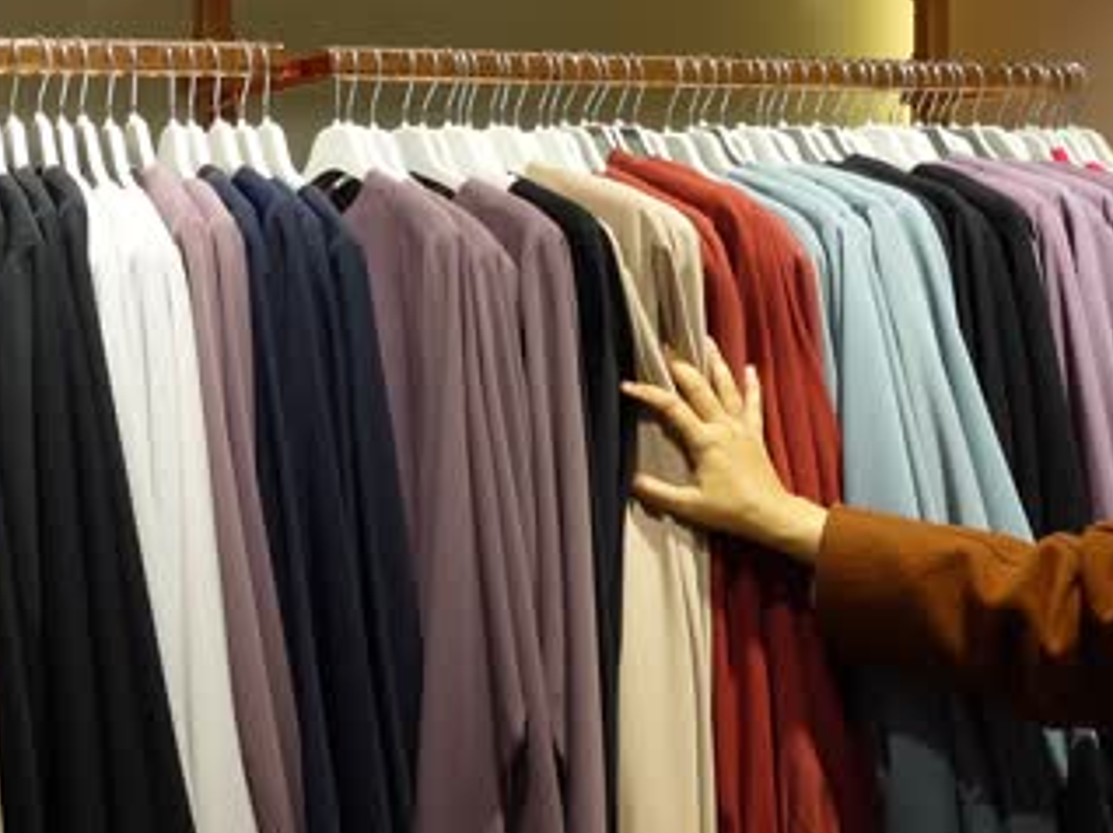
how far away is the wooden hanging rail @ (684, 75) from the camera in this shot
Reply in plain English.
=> Estimated at 3.05 m.
